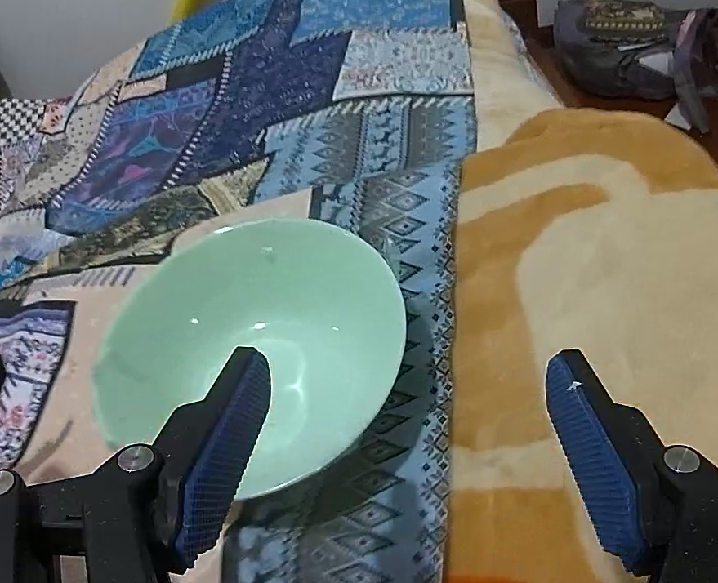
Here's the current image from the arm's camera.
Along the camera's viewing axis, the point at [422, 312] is 24.1 cm out.
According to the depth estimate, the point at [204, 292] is 25.7 cm from the camera.
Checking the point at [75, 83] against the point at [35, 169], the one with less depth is the point at [35, 169].
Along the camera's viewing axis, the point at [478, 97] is 39.3 cm out.
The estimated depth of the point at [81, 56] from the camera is 134.5 cm.
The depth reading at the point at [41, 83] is 139.8 cm.
